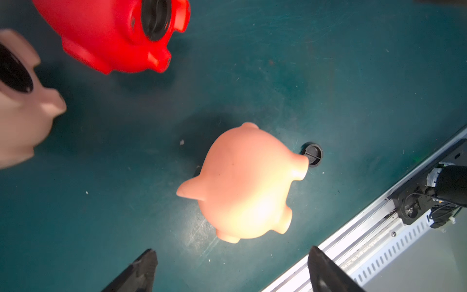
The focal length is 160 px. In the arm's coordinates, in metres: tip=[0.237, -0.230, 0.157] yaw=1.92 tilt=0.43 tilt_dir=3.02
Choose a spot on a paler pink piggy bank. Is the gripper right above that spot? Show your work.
Paler pink piggy bank: pixel (240, 187)
Spot straight below the gripper: (219, 205)
Error right in the picture ≈ 0.018 m
Error up in the picture ≈ 0.016 m
Picture right, in the arm's axes = (cos(yaw), sin(yaw)) = (cos(1.92), sin(1.92)) = (-0.342, 0.940)
Picture up, in the arm's axes = (-sin(yaw), cos(yaw)) = (-0.940, -0.342)
Move = error right * picture right + error up * picture up = 0.018 * (-0.342, 0.940) + 0.016 * (-0.940, -0.342) = (-0.021, 0.011) m
Goal = tip + move = (0.237, -0.230) + (-0.021, 0.011) = (0.216, -0.219) m
Length of the move = sqrt((-0.021)^2 + 0.011^2) = 0.024 m
Lined up (within 0.02 m)? 0.024 >= 0.02, so no
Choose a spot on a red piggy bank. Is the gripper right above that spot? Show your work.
Red piggy bank: pixel (115, 34)
Spot straight below the gripper: (219, 205)
Error right in the picture ≈ -0.078 m
Error up in the picture ≈ 0.131 m
Picture right, in the arm's axes = (cos(yaw), sin(yaw)) = (cos(1.92), sin(1.92)) = (-0.342, 0.940)
Picture up, in the arm's axes = (-sin(yaw), cos(yaw)) = (-0.940, -0.342)
Move = error right * picture right + error up * picture up = -0.078 * (-0.342, 0.940) + 0.131 * (-0.940, -0.342) = (-0.096, -0.118) m
Goal = tip + move = (0.237, -0.230) + (-0.096, -0.118) = (0.141, -0.348) m
Length of the move = sqrt((-0.096)^2 + (-0.118)^2) = 0.152 m
Lined up (within 0.02 m)? 0.152 >= 0.02, so no
